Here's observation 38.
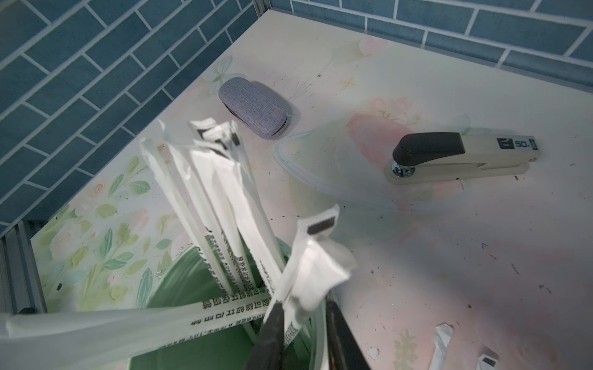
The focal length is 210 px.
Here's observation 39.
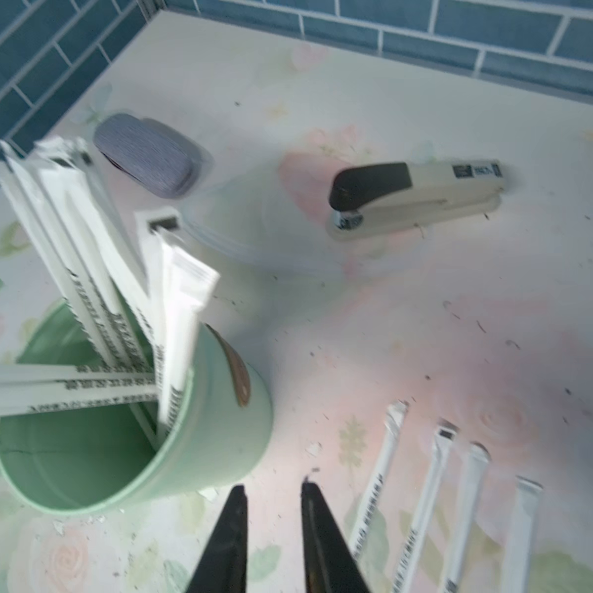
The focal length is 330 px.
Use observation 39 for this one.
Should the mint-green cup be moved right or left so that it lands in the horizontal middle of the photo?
right

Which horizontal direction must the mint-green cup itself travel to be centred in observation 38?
right

